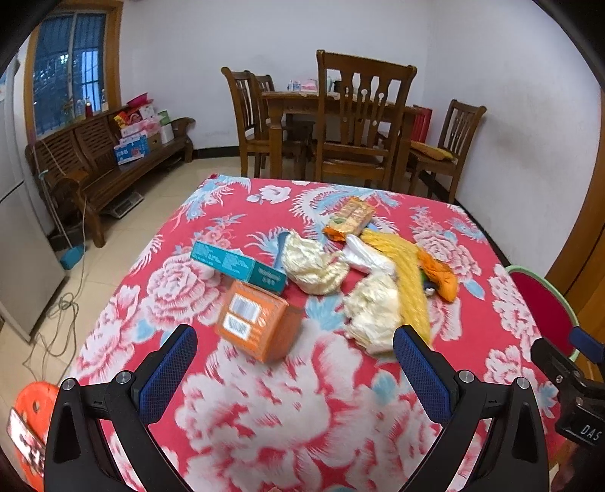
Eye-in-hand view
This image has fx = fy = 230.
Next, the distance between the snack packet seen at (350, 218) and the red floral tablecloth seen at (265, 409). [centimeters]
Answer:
Close to 24.2cm.
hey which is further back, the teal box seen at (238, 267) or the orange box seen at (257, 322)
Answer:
The teal box.
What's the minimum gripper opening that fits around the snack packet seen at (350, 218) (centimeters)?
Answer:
4.3cm or so.
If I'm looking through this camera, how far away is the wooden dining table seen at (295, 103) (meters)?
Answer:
It's roughly 0.986m from the lens.
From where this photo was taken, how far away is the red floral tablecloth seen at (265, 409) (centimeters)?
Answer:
It's about 14.8cm away.
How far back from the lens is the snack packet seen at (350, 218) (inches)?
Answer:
It's roughly 11.7in from the lens.
